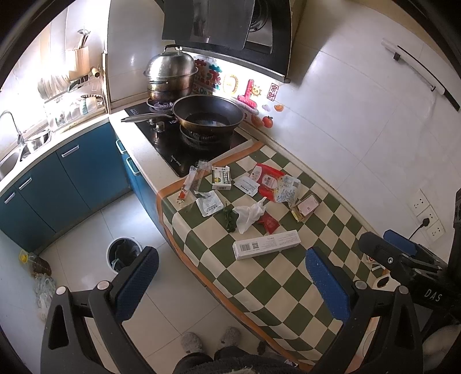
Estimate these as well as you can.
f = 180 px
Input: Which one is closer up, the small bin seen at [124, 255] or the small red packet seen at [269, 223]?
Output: The small red packet.
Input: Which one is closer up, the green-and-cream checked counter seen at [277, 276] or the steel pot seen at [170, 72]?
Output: The green-and-cream checked counter.
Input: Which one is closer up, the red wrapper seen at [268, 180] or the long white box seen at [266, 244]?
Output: The long white box.
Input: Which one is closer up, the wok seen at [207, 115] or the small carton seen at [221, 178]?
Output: The small carton.
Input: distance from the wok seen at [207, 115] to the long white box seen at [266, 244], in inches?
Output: 25 inches.
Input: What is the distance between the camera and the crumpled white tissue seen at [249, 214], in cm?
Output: 53 centimeters.
